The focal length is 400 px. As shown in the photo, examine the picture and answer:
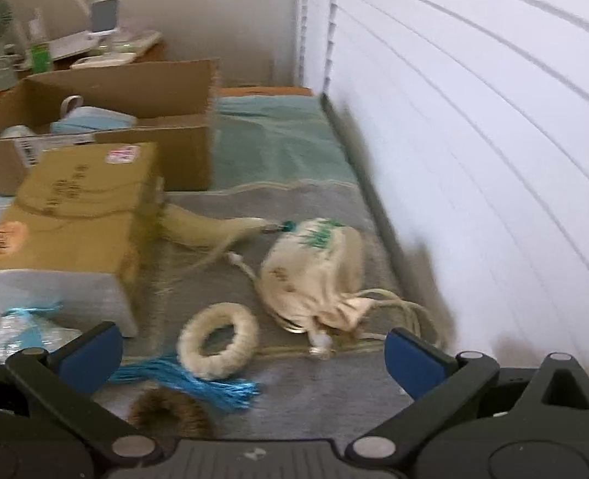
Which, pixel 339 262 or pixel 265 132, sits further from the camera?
pixel 265 132

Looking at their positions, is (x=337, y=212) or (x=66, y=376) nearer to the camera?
(x=66, y=376)

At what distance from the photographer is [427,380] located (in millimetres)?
107

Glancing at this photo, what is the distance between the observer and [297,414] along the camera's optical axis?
0.20 meters

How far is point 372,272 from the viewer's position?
27.4 centimetres

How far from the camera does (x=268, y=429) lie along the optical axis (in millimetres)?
187

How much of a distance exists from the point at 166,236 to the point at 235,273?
0.06 metres

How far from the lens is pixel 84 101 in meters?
0.39

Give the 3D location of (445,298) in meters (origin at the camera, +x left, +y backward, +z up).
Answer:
(-0.094, -0.240, -0.036)

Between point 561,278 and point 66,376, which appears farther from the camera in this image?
point 561,278

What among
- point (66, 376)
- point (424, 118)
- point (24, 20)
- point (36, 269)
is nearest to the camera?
point (66, 376)

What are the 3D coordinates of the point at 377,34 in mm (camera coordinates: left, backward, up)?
(-76, -324, 180)

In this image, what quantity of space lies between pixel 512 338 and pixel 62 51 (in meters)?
0.96

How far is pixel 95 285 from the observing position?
19.1cm

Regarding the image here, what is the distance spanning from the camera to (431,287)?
260 mm

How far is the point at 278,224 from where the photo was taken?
0.28m

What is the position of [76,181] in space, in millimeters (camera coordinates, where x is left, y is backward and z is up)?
(140, -236, 38)

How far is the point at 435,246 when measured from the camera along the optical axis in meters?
0.26

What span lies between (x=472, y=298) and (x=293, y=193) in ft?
0.55

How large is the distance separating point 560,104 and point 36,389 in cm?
19.0

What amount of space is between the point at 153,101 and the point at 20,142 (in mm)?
159

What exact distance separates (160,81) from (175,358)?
0.971 feet

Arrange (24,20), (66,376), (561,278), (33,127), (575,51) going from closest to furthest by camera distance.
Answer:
(66,376) < (575,51) < (561,278) < (33,127) < (24,20)
